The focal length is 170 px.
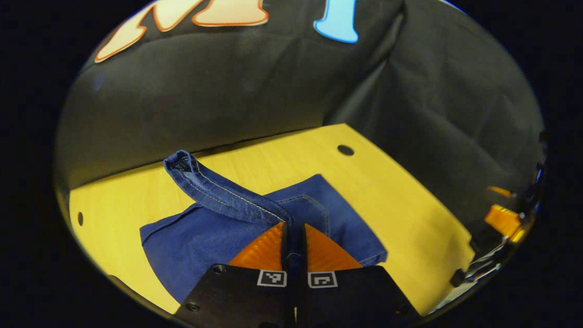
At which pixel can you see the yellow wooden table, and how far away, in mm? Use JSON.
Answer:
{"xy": [415, 219], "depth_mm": 285}

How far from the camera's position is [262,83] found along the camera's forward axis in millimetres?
317

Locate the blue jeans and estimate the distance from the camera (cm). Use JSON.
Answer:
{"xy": [212, 230], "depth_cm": 19.9}

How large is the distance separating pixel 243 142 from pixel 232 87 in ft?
0.565

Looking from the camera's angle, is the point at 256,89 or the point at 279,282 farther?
the point at 256,89

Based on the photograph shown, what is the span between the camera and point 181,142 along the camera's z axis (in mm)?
313

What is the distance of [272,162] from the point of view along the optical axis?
38.5 centimetres

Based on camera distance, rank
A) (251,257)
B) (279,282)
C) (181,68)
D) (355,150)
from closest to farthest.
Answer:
1. (279,282)
2. (251,257)
3. (181,68)
4. (355,150)

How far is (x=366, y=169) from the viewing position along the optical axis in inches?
15.63

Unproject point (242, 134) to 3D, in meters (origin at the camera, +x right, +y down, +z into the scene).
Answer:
(-0.124, -0.084, 0.397)

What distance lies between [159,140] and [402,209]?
567 mm

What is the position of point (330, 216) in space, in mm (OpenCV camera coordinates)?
(64, 97, 254)

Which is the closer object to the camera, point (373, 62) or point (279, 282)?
point (279, 282)

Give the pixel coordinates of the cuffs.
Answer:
[217, 189]

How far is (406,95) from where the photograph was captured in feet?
1.577

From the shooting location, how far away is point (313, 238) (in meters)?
0.121

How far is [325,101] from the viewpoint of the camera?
1.478 ft

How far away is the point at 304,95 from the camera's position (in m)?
0.398

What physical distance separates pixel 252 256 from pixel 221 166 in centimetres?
29.4

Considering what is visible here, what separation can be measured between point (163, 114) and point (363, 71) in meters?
0.562
